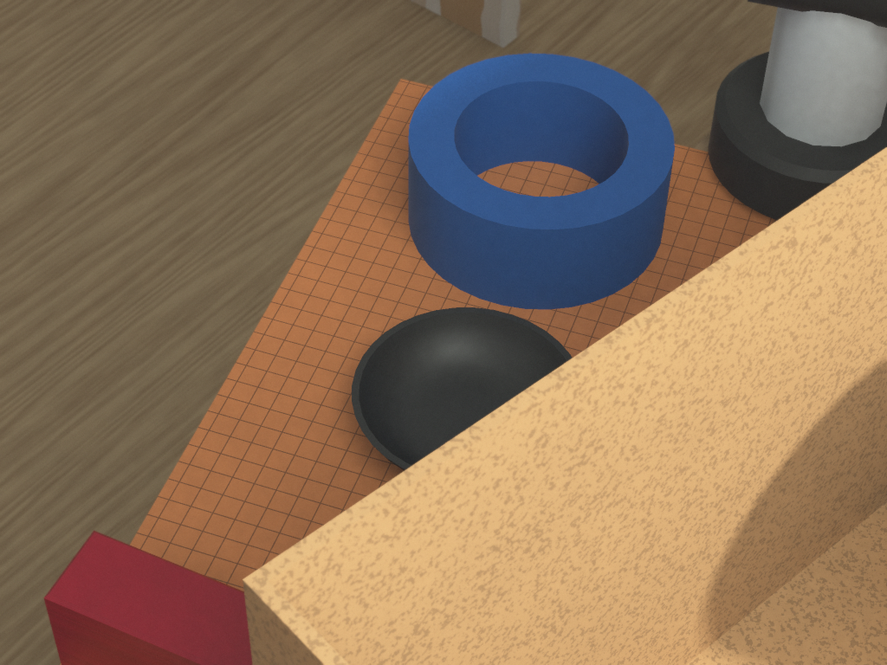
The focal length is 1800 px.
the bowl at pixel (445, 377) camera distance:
74 centimetres
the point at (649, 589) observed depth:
58 centimetres
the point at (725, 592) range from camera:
64 centimetres
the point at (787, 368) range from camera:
55 centimetres
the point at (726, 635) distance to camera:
66 centimetres
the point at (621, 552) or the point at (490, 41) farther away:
the point at (490, 41)
